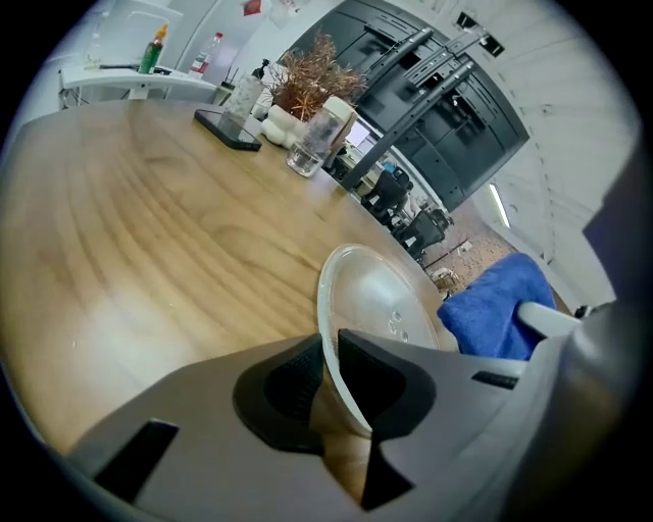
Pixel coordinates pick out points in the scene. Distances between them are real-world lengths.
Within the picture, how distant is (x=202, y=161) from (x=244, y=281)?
0.162 m

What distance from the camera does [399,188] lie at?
6.370 ft

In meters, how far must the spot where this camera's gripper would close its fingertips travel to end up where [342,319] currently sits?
0.031

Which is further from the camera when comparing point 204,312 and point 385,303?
point 385,303

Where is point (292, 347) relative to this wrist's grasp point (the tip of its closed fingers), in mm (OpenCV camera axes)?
(-31, 0, -25)

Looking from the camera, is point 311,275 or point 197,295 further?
point 311,275

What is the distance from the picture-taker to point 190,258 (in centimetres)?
8.3

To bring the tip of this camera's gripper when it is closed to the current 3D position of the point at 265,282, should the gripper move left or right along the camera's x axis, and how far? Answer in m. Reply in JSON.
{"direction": "left", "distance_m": 0.057}

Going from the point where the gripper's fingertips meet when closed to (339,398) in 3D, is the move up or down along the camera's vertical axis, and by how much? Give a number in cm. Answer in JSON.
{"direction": "down", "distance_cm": 5.3}

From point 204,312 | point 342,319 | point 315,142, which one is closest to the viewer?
point 204,312

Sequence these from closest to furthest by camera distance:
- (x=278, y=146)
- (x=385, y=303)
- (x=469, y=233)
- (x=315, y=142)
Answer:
1. (x=385, y=303)
2. (x=315, y=142)
3. (x=278, y=146)
4. (x=469, y=233)

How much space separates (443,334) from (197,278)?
0.478 metres

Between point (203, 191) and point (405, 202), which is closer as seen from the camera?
point (203, 191)

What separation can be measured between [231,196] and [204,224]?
0.168ft

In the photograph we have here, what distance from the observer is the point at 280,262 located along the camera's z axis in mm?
134

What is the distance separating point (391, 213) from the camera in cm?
242.0

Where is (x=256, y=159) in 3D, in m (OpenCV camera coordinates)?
(-0.120, -0.165, 0.214)

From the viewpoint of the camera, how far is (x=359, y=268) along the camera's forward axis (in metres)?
0.209

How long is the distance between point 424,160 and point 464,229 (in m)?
4.883

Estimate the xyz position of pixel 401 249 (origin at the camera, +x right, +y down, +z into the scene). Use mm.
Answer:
(242, -35, 488)

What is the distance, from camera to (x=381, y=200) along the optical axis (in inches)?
85.56

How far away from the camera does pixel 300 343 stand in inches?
3.60

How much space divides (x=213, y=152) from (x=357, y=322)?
0.281 meters

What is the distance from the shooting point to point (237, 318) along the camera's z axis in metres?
0.085

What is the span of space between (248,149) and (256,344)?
0.289 meters

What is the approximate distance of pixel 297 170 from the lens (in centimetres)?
28.4

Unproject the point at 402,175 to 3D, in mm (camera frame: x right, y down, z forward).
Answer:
(1038, -1193, 1911)
